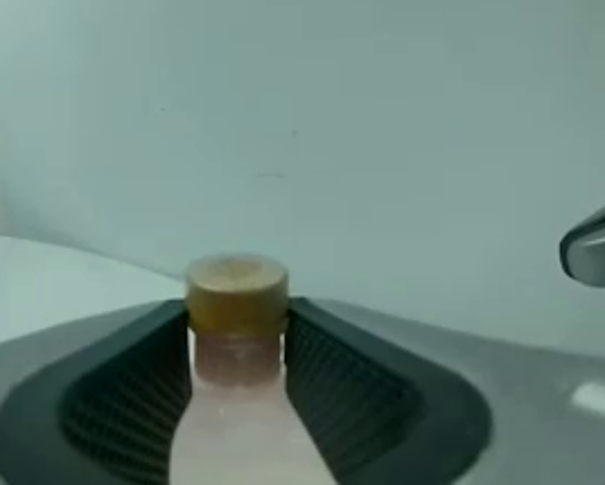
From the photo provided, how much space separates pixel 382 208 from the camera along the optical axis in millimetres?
343

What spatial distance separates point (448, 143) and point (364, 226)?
4.49 inches

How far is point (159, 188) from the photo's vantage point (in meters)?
0.437

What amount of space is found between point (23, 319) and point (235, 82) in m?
0.389

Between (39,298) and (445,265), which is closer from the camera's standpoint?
(445,265)

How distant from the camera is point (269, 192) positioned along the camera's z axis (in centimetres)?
38.0

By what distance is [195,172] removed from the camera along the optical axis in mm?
408

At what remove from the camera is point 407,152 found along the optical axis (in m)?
0.317

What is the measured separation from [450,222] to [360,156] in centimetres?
10.6

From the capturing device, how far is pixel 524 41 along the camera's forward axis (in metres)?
0.248

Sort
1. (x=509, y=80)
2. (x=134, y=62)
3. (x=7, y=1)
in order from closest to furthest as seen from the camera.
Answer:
(x=509, y=80), (x=134, y=62), (x=7, y=1)

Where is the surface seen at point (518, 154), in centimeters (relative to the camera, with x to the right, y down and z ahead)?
(19.4, -6.6, 28.5)

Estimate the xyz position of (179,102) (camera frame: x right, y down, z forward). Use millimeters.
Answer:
(-153, -172, 383)

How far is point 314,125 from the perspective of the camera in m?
0.337

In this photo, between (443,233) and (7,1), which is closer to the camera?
(443,233)

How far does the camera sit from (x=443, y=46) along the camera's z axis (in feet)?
0.890

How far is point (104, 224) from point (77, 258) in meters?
0.079
